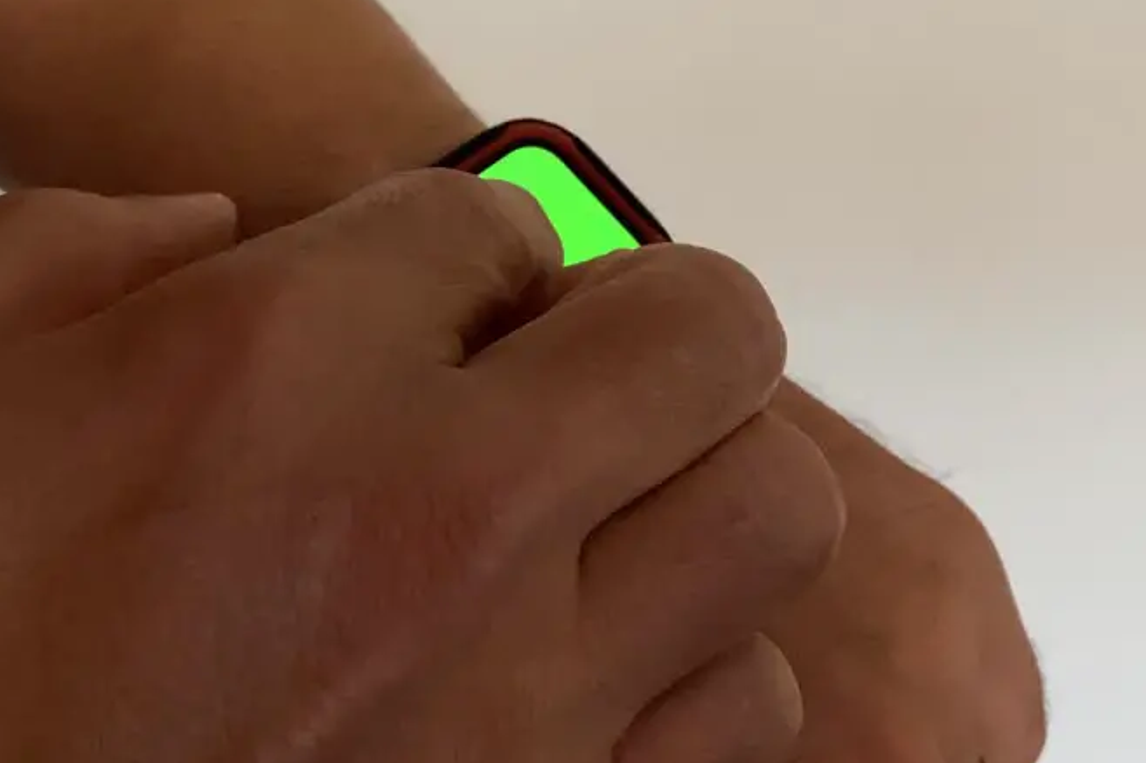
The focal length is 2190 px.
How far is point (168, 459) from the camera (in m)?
0.24
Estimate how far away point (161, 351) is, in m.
0.25
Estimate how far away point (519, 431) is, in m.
0.24
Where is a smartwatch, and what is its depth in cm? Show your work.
Position in the image: (561, 187)
Opposite edges: (479, 136), (666, 241)
Size in pixels = sqrt((666 - 479)**2 + (241 - 136)**2) = 214 px
True size ~ 3.4 cm
Distance = focal length * true size / size in pixels = 2190 * 3.4 / 214 = 34.8 cm
